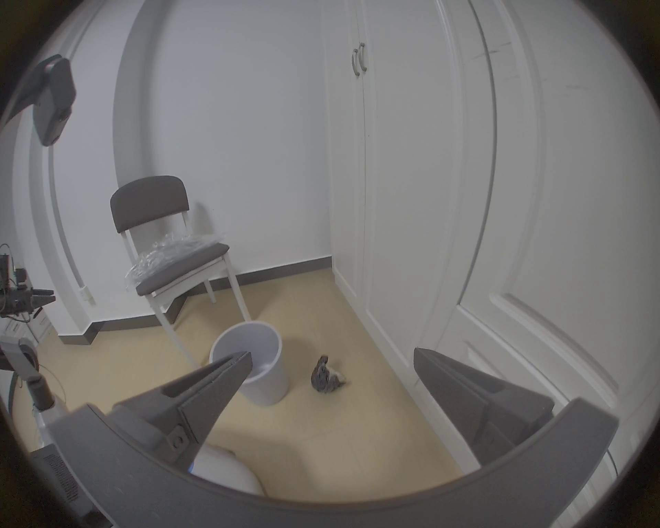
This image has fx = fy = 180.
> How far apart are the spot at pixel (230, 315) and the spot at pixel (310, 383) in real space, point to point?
Around 0.616 m.
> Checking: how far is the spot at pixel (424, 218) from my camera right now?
Around 0.350 m.
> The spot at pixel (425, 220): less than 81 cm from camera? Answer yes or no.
Yes.
